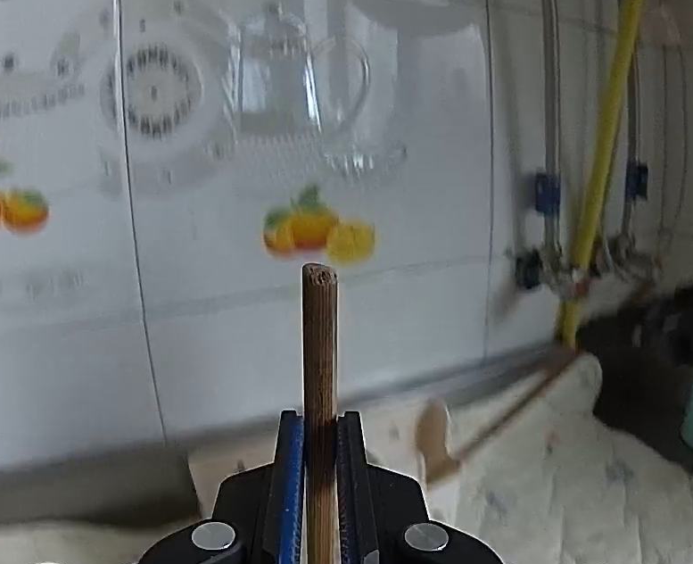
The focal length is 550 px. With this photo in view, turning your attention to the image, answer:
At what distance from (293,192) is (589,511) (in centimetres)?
41.0

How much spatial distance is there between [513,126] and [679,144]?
305mm

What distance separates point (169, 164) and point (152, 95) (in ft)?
0.174

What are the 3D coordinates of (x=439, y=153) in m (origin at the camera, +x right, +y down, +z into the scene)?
(0.084, -0.116, 0.484)

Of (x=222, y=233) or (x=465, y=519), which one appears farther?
(x=465, y=519)

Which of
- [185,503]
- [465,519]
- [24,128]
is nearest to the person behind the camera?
[24,128]

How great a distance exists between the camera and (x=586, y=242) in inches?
22.60

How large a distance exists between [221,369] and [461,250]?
25.0 cm

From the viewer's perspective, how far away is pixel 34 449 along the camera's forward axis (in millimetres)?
377

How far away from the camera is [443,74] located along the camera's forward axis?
0.466 meters

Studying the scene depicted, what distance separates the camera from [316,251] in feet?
1.479

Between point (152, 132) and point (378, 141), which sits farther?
point (378, 141)

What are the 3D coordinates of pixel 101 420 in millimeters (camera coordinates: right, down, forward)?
(-195, 111, 399)

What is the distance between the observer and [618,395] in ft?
2.194

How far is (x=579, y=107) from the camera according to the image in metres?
0.555

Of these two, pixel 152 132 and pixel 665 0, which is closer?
pixel 152 132

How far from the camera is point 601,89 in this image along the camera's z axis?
56.7 cm

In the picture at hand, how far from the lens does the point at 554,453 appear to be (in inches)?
22.42

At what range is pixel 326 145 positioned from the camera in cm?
43.3

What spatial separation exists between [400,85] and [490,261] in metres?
0.200

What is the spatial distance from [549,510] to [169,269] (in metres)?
0.415

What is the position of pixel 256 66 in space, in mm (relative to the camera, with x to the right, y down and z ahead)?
(-67, -163, 391)

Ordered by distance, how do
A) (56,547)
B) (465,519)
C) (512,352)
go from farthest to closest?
(512,352) > (465,519) > (56,547)
